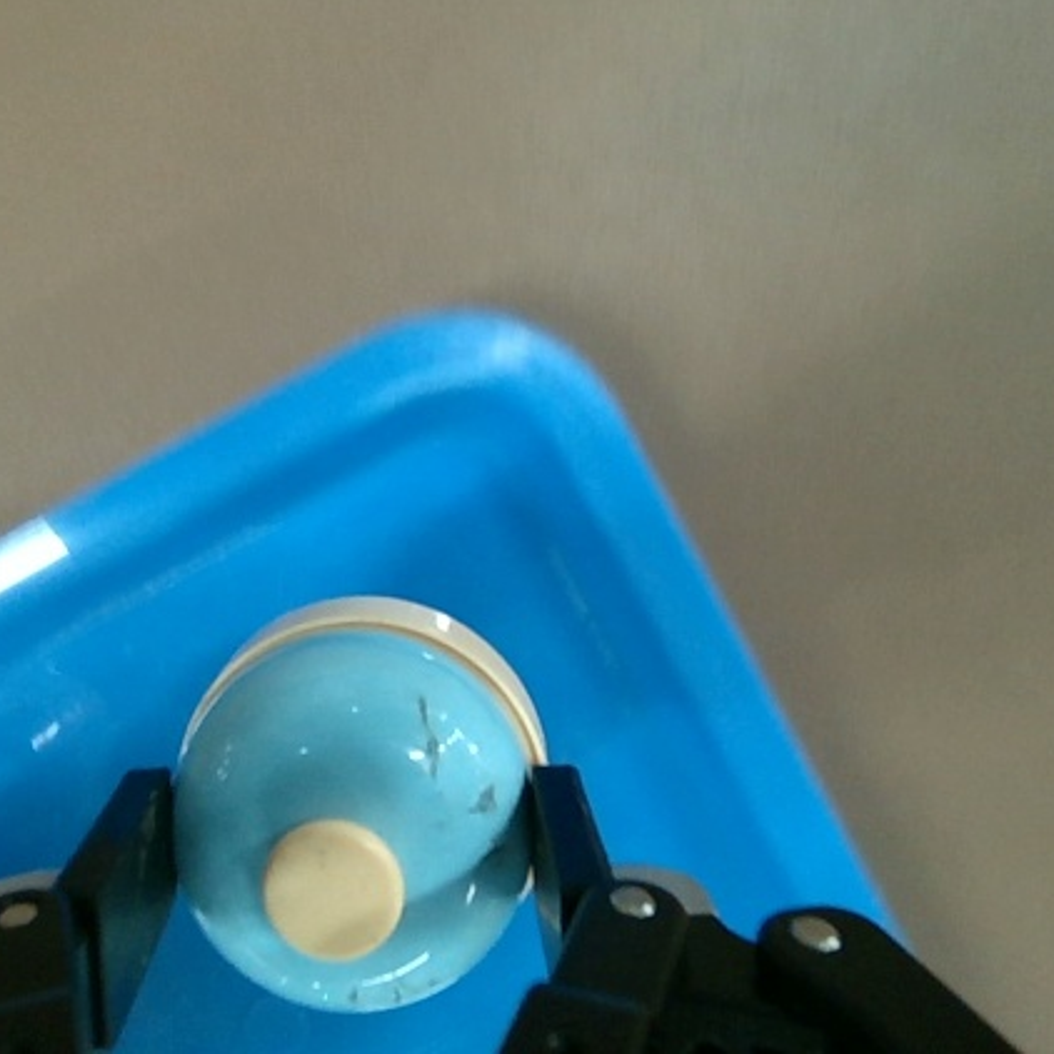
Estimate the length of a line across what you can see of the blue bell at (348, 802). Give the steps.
Physical size ≈ 5.3 cm
Endpoints: (176, 783), (526, 823)
Apparent size = √((526 - 176)² + (823 - 783)²) = 352 px
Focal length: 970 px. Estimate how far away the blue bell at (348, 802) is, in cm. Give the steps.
Distance = focal length · physical size / apparent size = 970 · 5.3 / 352 = 14.6 cm
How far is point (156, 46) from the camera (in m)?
0.22
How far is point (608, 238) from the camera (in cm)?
21.7
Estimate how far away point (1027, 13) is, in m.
0.21
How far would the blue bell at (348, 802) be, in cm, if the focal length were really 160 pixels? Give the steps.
Distance = focal length · physical size / apparent size = 160 · 5.3 / 352 = 2.4 cm
